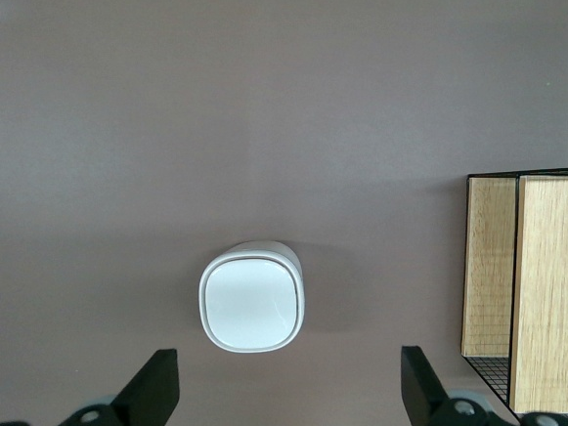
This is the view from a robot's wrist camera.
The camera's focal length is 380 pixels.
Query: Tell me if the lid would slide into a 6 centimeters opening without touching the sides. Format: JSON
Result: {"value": false}
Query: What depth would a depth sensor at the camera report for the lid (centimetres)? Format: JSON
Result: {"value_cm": 47.4}
